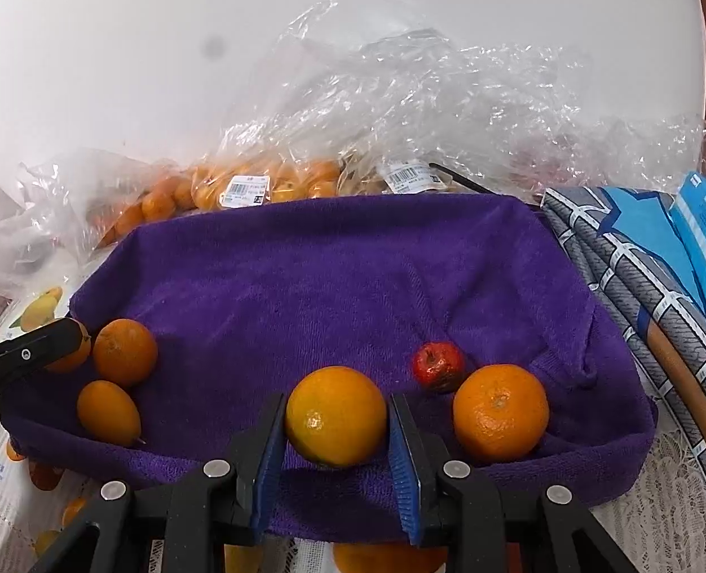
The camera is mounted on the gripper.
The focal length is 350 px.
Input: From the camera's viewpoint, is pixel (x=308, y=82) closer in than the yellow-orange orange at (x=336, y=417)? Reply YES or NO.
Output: NO
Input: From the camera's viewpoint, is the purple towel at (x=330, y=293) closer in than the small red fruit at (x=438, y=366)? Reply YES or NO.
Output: NO
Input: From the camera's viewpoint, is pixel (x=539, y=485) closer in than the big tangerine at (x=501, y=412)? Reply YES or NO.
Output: YES
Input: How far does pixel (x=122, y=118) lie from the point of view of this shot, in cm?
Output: approximately 37.5 centimetres
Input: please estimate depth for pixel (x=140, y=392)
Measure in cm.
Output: approximately 16.5 centimetres
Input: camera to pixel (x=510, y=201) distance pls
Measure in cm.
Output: approximately 23.6 centimetres
